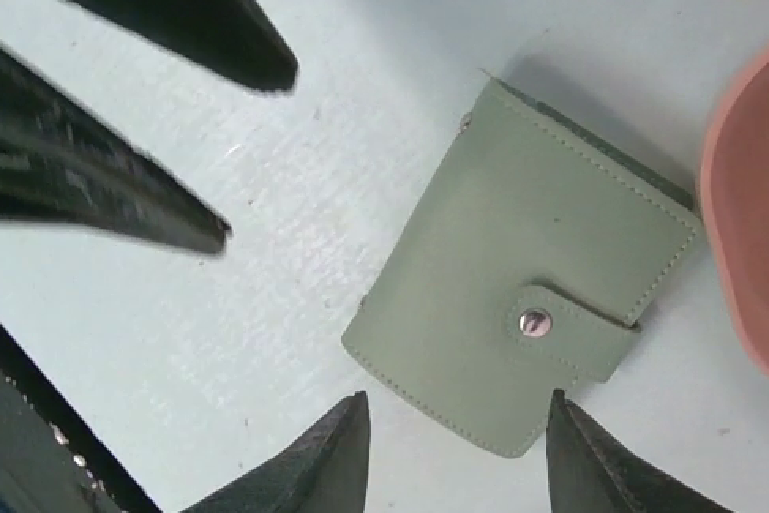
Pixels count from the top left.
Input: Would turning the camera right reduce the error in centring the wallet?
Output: yes
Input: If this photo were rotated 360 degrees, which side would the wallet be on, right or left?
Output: right
